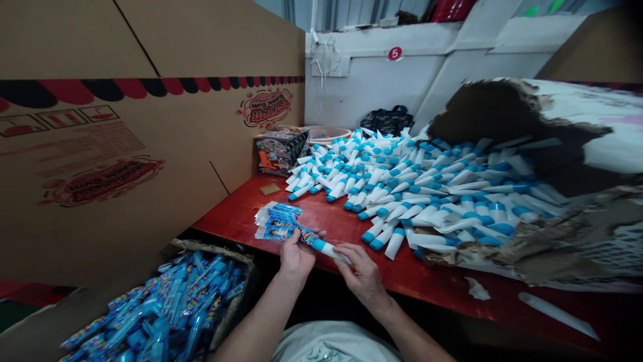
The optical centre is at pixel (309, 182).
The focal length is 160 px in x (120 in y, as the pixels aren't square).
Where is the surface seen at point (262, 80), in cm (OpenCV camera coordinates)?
(-15.9, -45.4, 53.3)

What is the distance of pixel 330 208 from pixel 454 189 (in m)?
0.386

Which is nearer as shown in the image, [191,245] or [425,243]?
[425,243]

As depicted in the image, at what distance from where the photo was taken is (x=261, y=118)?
59.7cm

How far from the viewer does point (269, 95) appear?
595 millimetres

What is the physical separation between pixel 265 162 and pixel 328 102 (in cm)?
54.8

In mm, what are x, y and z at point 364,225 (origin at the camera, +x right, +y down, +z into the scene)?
(160, 172, 470)

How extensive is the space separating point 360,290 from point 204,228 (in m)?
0.439

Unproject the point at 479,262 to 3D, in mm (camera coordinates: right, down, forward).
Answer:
(293, 184, 274)

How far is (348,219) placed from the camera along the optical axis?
1.599 feet

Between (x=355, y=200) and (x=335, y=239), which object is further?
(x=355, y=200)

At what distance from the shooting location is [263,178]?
0.661 m

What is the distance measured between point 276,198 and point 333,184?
215 millimetres

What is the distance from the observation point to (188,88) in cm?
33.4

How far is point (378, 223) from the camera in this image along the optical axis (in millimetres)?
457

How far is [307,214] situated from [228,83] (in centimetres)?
53.2

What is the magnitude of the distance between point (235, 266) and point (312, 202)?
1.153ft

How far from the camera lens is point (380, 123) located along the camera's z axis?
0.743m

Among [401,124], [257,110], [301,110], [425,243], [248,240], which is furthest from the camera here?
[301,110]

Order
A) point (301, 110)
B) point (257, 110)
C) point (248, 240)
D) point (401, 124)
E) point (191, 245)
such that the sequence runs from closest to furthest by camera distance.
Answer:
point (248, 240), point (191, 245), point (257, 110), point (401, 124), point (301, 110)

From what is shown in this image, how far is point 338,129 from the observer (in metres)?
0.891

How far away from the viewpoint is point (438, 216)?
0.418 meters

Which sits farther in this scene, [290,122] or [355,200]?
[290,122]
